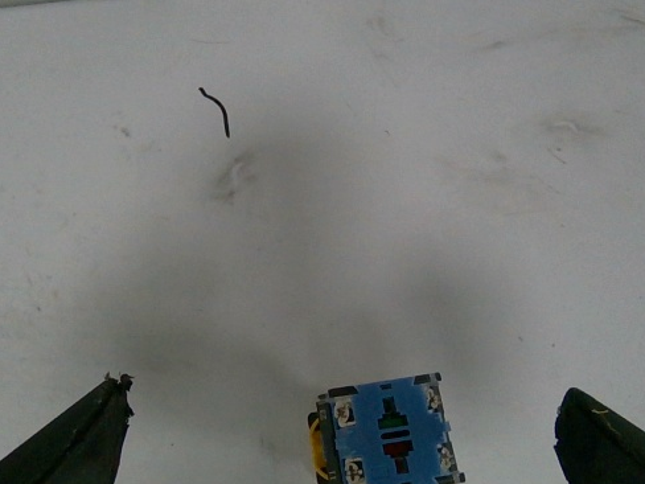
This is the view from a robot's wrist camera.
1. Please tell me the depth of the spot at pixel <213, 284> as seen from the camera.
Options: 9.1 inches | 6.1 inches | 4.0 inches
9.1 inches
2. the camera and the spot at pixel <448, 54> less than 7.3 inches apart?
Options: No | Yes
No
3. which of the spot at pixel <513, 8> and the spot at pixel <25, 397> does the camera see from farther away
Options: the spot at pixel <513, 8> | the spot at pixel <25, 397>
the spot at pixel <513, 8>
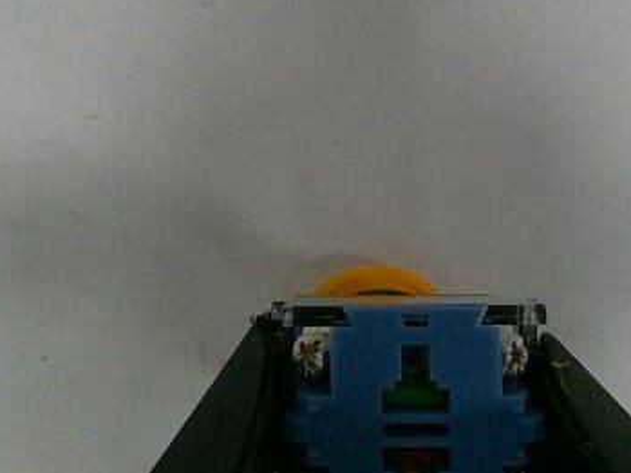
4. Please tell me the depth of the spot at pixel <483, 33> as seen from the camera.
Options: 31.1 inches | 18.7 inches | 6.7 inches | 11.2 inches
6.7 inches
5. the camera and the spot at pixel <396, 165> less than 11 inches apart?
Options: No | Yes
Yes
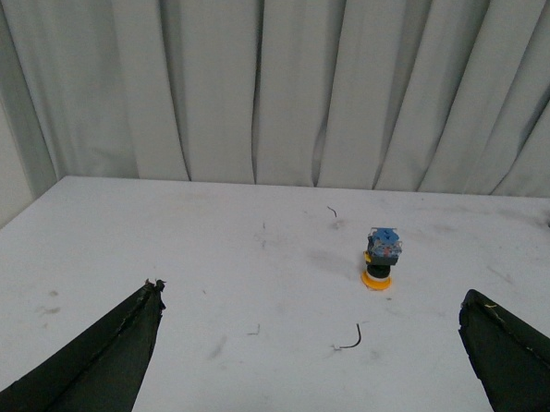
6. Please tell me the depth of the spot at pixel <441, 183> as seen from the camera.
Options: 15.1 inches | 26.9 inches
26.9 inches
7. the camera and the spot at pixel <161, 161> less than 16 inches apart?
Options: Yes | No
No
